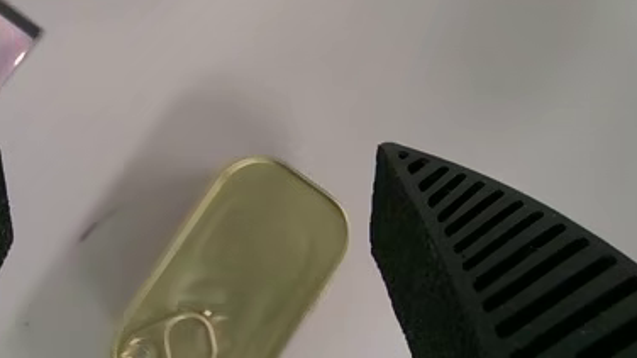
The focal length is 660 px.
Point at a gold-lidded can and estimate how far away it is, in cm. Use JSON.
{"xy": [275, 253], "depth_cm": 25.8}
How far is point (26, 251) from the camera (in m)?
0.282
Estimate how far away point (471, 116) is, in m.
0.304
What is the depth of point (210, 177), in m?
0.291
